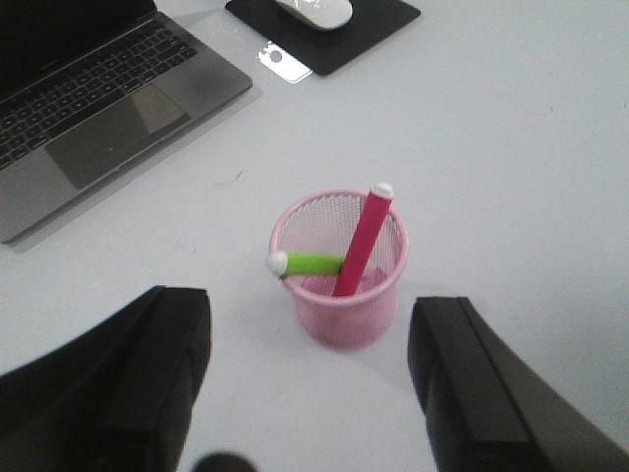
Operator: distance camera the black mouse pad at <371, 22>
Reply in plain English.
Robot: Somewhere near 58.8 cm.
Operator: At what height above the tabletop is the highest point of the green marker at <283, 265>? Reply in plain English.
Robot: Its top is 11.4 cm up.
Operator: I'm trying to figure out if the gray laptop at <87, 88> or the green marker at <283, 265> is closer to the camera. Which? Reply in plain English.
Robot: The green marker, I think.
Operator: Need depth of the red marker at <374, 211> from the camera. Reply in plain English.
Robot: Close to 31.1 cm.
